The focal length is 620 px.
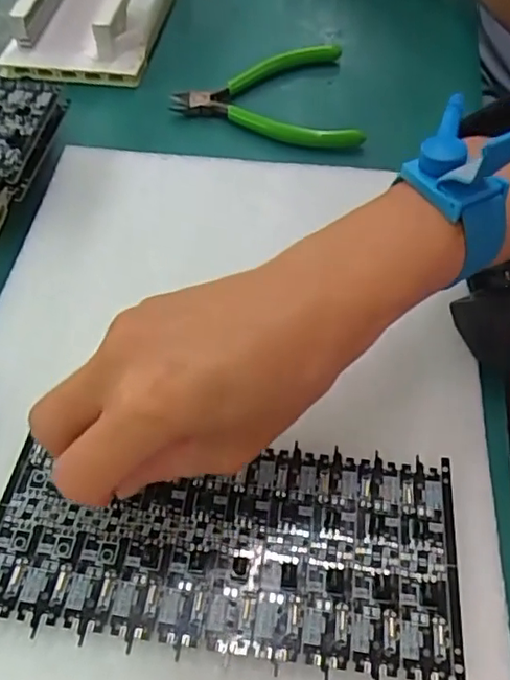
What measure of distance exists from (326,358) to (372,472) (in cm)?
6.5

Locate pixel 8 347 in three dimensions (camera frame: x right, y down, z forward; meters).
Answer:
(-0.107, 0.003, 0.272)

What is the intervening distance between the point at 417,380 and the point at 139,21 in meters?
0.298

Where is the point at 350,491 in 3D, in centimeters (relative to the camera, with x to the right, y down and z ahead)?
(3.6, 5.7, 23.5)

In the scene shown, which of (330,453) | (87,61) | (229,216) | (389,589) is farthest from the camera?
(87,61)

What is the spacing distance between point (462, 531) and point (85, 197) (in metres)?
0.245

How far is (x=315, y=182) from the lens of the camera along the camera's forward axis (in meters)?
0.332

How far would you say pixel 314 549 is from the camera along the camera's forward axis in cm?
22.1

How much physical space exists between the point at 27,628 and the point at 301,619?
89 mm

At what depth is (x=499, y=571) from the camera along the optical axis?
0.219 meters

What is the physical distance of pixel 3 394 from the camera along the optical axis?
0.257 m

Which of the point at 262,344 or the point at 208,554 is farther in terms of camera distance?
the point at 208,554

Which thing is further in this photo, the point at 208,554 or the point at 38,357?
the point at 38,357

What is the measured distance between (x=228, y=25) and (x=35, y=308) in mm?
284

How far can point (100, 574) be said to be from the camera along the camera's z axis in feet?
0.707

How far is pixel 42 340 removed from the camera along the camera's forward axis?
27.6 centimetres

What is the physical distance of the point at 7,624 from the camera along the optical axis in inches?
8.08

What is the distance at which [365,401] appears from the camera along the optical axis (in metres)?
0.253

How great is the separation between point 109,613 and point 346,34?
394 mm

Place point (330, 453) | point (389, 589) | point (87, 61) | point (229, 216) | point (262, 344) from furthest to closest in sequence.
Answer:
point (87, 61) > point (229, 216) > point (330, 453) > point (389, 589) > point (262, 344)

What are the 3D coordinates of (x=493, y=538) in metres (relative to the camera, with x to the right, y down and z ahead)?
(0.086, 0.071, 0.226)

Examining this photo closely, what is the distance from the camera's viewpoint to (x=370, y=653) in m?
0.200

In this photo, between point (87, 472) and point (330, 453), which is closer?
point (87, 472)
